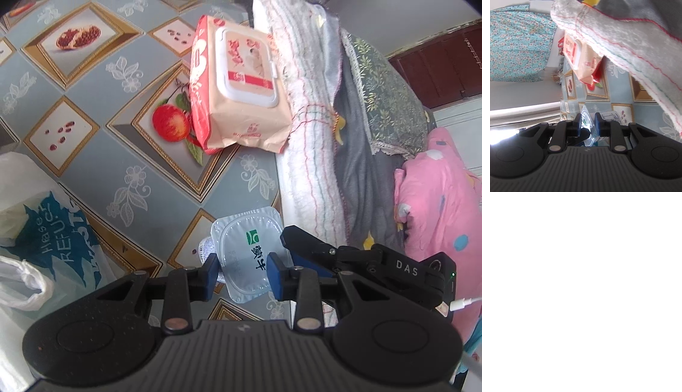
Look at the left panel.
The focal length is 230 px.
Query: How much more remote from the camera is the leaf-print cushion seen at (x=386, y=100) than the grey cloth seen at (x=359, y=168)? Round it. Reply in plain English.
Result: It's 7 centimetres farther away.
Query: depth from camera for the small plastic yogurt cup seen at (x=250, y=250)
Round it. Reply in plain English.
Result: That's 16 centimetres.
Query: depth from camera for the folded white towel seen at (x=304, y=136)
Round it. Reply in plain English.
Result: That's 24 centimetres.
Query: How long would a straight line from the surface at (x=251, y=114) to the patterned table seen at (x=100, y=157) be? Round it. Reply in plain English.
Result: About 16 centimetres, straight-line.
Query: What's the z-distance of the surface at (x=243, y=297) from the camera? Round it. Reply in plain English.
Result: Close to 15 centimetres.
Query: In the actual world, the folded white towel seen at (x=304, y=136) is how far from the surface at (x=119, y=228)? Round it. Reply in plain English.
Result: Roughly 22 centimetres in a straight line.
Query: What depth does the camera see the surface at (x=119, y=228) at? Round it. Reply in plain English.
Result: 19 centimetres or so.
